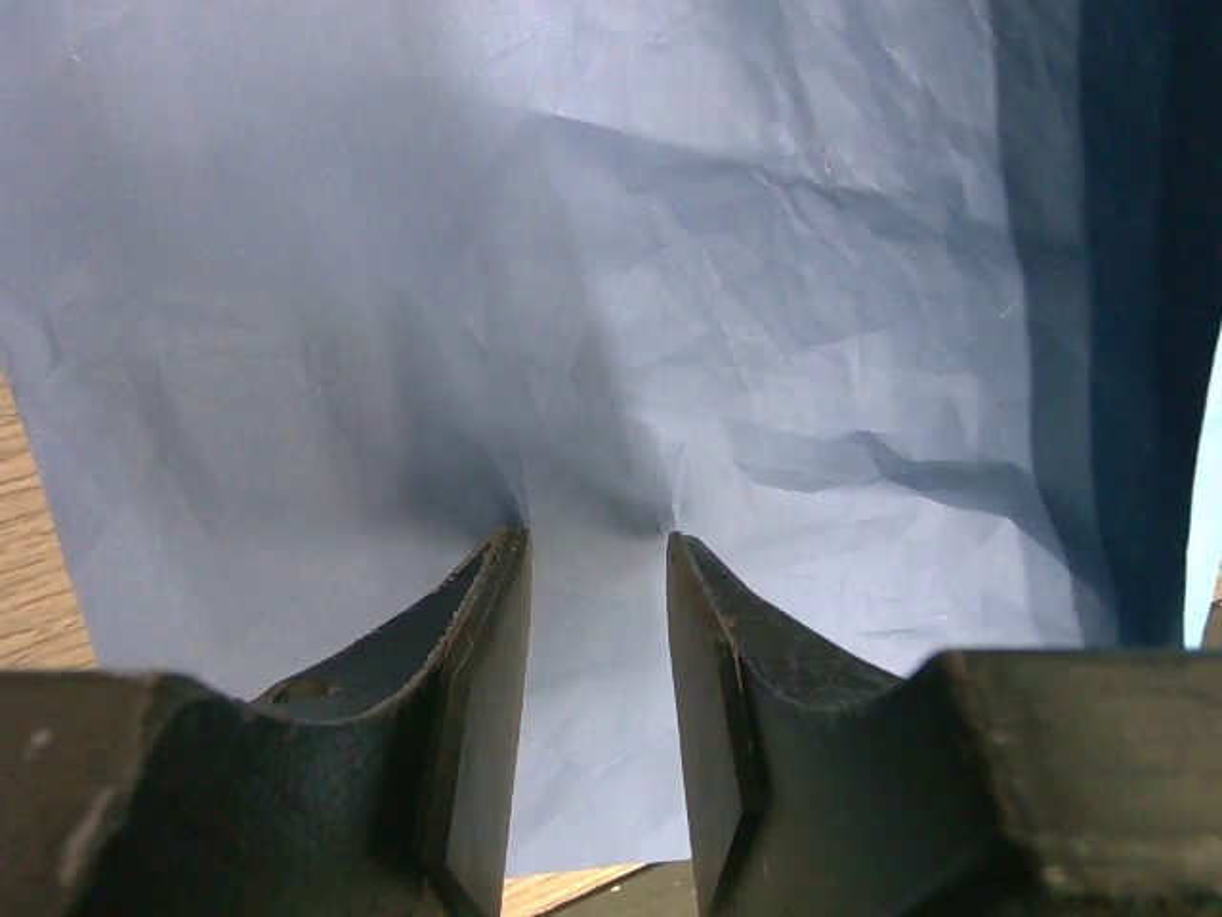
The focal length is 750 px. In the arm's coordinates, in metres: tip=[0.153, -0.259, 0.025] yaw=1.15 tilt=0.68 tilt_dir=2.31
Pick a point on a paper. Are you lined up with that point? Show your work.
Paper: at (379, 281)
Going straight down, the gripper lands at: (578, 533)
Offset right in the image: about -0.037 m
Offset up in the image: about 0.053 m
Image right, in the arm's axes = (cos(yaw), sin(yaw)) = (cos(1.15), sin(1.15)) = (0.408, 0.913)
Image up, in the arm's axes = (-sin(yaw), cos(yaw)) = (-0.913, 0.408)
Move = offset right * image right + offset up * image up = -0.037 * (0.408, 0.913) + 0.053 * (-0.913, 0.408) = (-0.063, -0.012) m
Goal = tip + move = (0.153, -0.259) + (-0.063, -0.012) = (0.090, -0.271) m
Distance to move = sqrt((-0.063)^2 + (-0.012)^2) = 0.064 m
Lined up (within 0.02 m)? 0.064 >= 0.02, so no
